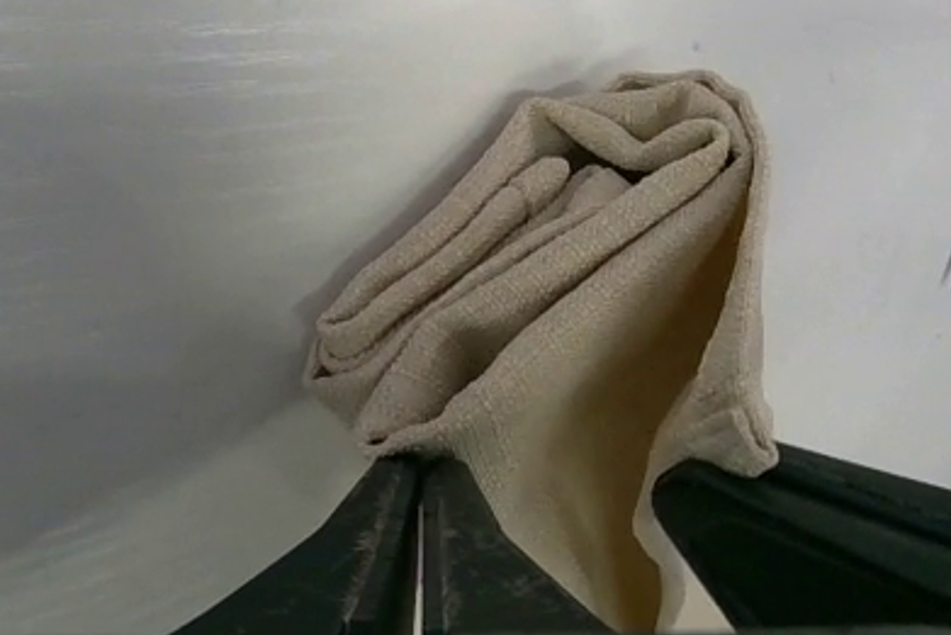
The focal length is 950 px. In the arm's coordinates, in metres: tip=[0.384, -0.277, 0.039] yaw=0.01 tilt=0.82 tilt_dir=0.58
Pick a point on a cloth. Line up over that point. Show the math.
Cloth: at (558, 334)
Going straight down, the gripper lands at: (320, 404)
Error right in the image ≈ 0.017 m
Error up in the image ≈ 0.022 m
Image right, in the arm's axes = (cos(yaw), sin(yaw)) = (cos(0.01), sin(0.01)) = (1.000, 0.010)
Image up, in the arm's axes = (-sin(yaw), cos(yaw)) = (-0.010, 1.000)
Move = error right × image right + error up × image up = 0.017 × (1.000, 0.010) + 0.022 × (-0.010, 1.000) = (0.017, 0.022) m
New position = tip + move = (0.384, -0.277) + (0.017, 0.022) = (0.401, -0.255) m
Distance to move = √(0.017² + 0.022²) = 0.028 m
Lined up already (within 0.02 m)? 0.028 ≥ 0.02, so no
